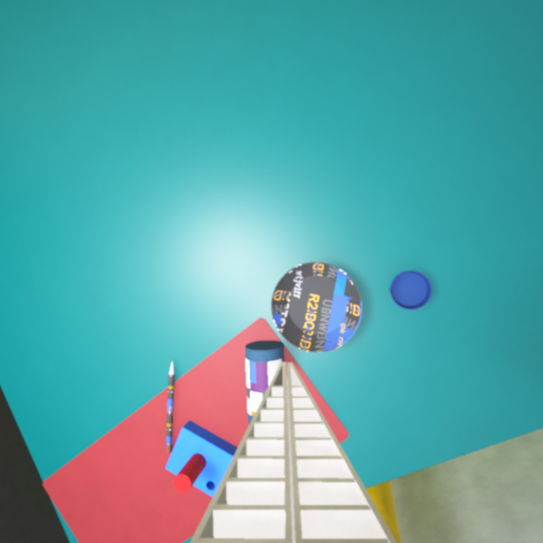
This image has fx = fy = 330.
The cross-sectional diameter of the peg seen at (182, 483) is 2.5 cm.
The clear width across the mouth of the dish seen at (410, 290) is 4.7 cm.
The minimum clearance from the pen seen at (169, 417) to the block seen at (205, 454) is 0.6 cm.
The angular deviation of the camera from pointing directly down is 14 deg.
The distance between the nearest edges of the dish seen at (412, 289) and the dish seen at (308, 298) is 3.9 cm.
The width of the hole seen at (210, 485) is 1.4 cm.
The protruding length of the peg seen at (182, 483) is 4.6 cm.
